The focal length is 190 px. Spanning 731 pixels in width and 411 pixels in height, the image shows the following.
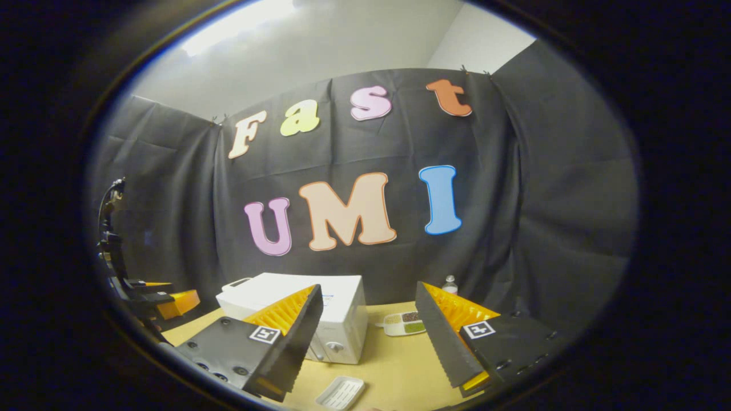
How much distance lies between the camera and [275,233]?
0.761m

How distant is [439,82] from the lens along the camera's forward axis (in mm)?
638

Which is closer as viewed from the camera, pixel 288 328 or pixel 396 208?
pixel 288 328

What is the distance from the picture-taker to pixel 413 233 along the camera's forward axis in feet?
2.235

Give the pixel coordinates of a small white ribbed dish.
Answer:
[340,393]

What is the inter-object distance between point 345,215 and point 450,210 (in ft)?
1.363

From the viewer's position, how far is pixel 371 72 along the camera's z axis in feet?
2.295

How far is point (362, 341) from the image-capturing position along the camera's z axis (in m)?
0.435

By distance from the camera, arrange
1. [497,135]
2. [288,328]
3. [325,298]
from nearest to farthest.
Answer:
1. [288,328]
2. [325,298]
3. [497,135]

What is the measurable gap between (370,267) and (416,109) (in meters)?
0.788

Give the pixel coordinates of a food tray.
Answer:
(404, 323)

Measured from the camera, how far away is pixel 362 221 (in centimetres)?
70.2

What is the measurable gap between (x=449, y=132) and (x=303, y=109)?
27.29 inches

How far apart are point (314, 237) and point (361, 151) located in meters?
0.443

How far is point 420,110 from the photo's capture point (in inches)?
25.93

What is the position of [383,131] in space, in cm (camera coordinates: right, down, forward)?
(8.3, -37.5, 68.5)

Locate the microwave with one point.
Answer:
(342, 314)

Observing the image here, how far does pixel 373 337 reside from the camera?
0.475 meters

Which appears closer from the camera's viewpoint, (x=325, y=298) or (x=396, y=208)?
(x=325, y=298)

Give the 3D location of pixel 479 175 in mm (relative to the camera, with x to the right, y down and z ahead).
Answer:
(481, -167, 635)
